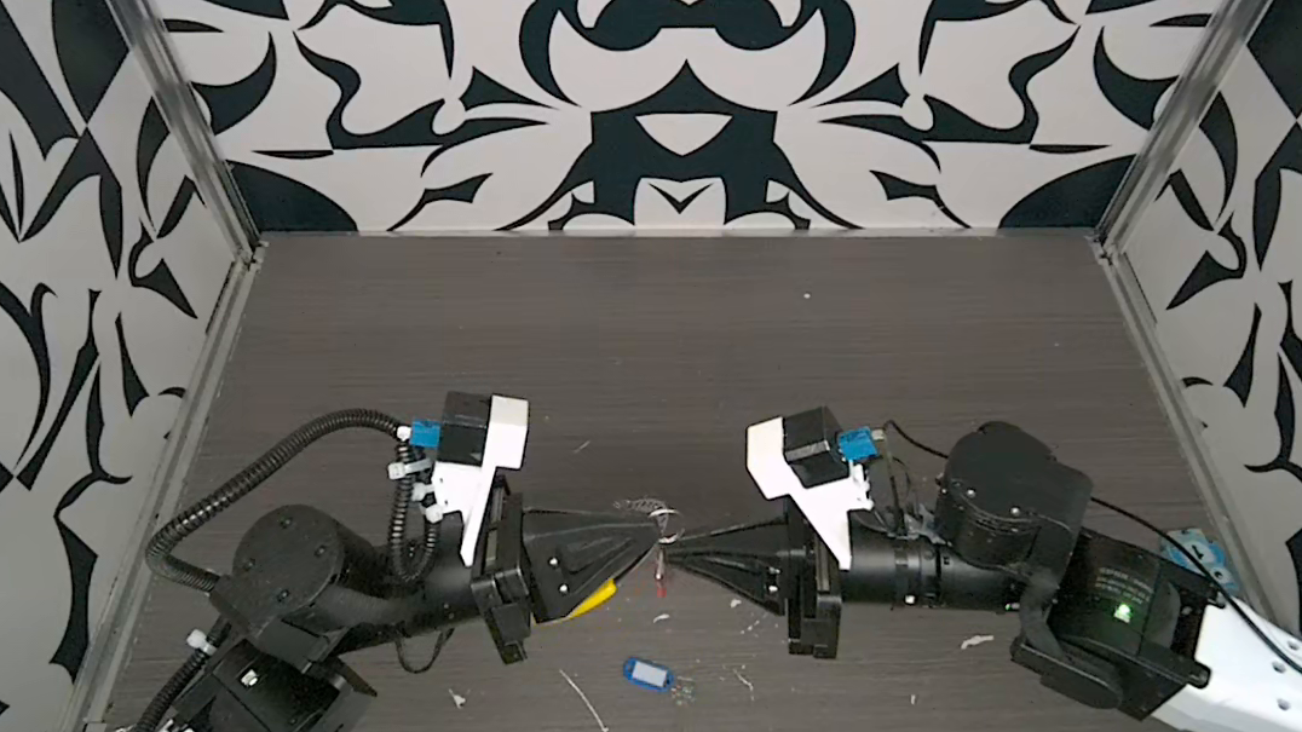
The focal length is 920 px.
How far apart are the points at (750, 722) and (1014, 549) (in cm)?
46.6
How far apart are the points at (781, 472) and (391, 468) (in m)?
0.21
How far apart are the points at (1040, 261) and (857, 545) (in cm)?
84.6
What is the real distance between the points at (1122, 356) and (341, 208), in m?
1.03
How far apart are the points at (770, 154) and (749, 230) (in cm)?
12.6
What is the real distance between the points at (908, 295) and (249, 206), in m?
0.89
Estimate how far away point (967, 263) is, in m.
1.26
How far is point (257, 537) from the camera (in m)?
0.47
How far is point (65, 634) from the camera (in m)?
0.90
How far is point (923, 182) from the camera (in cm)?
122.2
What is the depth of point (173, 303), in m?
1.11
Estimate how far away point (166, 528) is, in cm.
40.4
